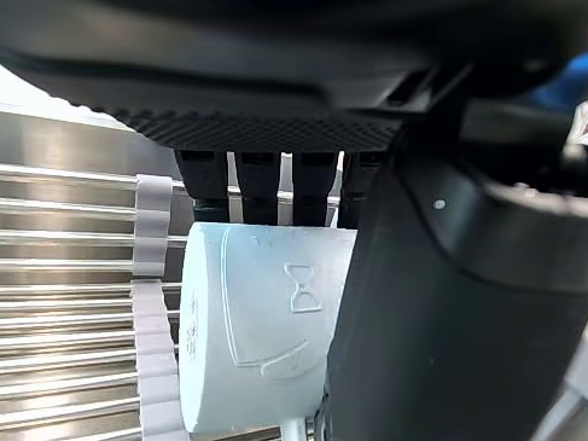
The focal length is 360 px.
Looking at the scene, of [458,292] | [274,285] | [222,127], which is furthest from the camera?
[274,285]

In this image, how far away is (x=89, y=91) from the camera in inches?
2.13

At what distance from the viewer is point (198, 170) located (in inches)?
5.05

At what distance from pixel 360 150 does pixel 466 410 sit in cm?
5.9

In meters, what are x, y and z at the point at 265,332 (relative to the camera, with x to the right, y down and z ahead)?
(-0.008, 0.030, 0.093)

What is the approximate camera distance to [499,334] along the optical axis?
0.046m

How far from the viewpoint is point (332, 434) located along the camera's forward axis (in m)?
0.066

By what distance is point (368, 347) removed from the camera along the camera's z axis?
0.056 m

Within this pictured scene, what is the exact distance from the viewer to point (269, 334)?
93 mm

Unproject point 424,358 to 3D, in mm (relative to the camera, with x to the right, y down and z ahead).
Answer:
(19, 19, 49)

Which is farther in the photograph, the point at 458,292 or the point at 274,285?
the point at 274,285

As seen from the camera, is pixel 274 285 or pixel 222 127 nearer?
pixel 222 127

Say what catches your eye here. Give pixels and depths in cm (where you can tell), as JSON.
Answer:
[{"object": "cup", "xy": [250, 325], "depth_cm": 9.3}, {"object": "drying rack", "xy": [45, 347]}]

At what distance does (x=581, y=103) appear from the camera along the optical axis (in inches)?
1.91

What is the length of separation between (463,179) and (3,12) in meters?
0.056

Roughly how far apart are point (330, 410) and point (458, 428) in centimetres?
2.6

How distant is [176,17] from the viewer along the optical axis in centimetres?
4.2
